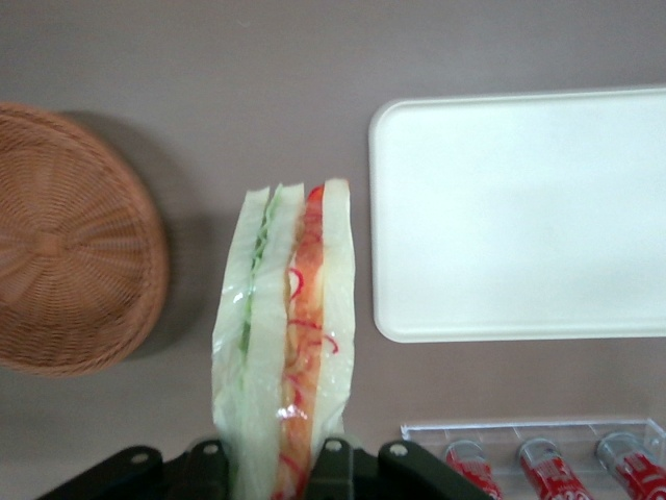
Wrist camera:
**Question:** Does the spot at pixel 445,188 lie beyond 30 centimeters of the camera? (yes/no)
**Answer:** yes

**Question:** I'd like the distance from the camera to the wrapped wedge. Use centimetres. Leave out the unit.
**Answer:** 13.8

